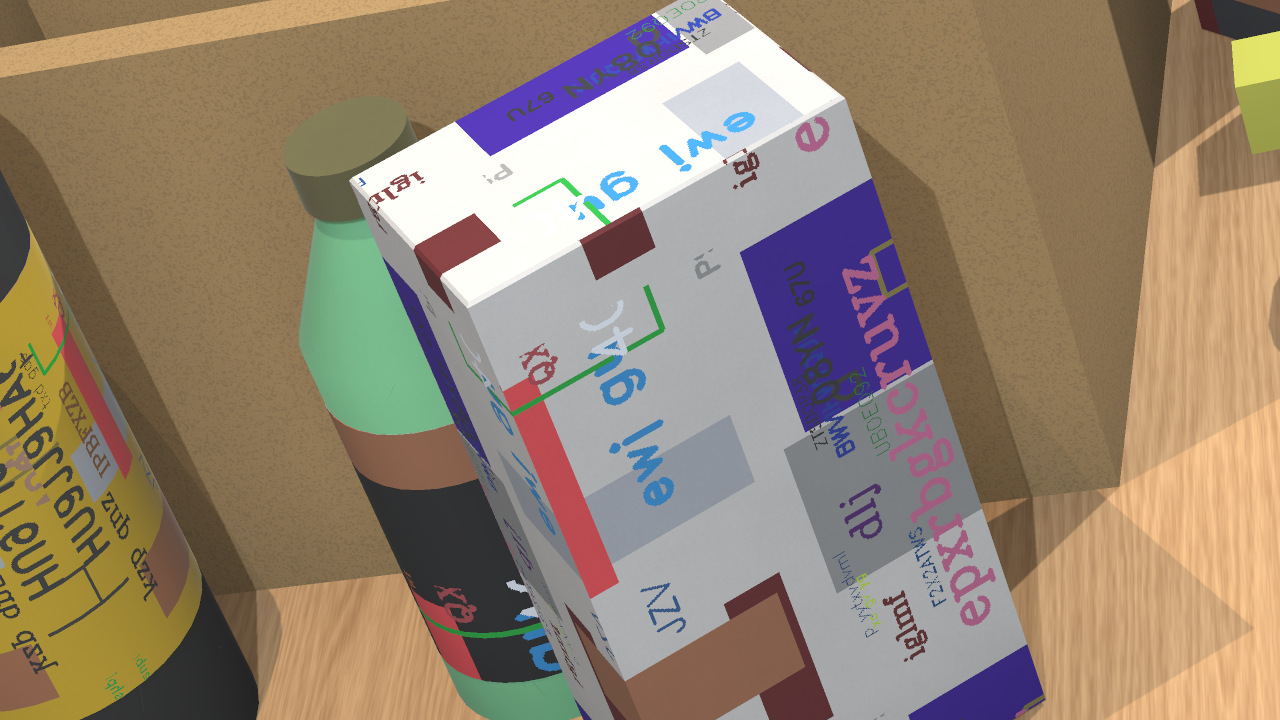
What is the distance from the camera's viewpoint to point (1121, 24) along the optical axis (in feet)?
3.311

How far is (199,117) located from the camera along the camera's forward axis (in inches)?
35.52

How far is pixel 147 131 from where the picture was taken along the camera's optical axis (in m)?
0.908

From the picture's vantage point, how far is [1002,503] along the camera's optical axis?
3.072 ft

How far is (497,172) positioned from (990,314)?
15.9 centimetres

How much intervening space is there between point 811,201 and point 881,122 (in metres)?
0.091

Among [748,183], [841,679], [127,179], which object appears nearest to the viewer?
[748,183]

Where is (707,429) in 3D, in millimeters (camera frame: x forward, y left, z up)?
(797, -14, -15)

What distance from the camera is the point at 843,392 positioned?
0.809 metres

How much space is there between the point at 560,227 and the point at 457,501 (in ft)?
0.427

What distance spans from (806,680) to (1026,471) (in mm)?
115

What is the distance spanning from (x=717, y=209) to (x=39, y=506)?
8.00 inches

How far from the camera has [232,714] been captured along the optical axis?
948 millimetres

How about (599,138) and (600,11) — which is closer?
(599,138)

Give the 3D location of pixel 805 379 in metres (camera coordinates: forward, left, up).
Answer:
(0.803, -0.035, -0.004)

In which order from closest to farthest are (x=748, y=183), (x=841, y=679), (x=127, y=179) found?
1. (x=748, y=183)
2. (x=841, y=679)
3. (x=127, y=179)

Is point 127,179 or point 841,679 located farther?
point 127,179

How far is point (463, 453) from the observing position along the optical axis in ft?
2.863

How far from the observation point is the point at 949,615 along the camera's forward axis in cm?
85.1

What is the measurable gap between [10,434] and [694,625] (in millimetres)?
172

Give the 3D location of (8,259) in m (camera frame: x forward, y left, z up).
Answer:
(0.866, 0.145, 0.023)

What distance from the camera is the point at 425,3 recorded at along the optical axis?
870 millimetres
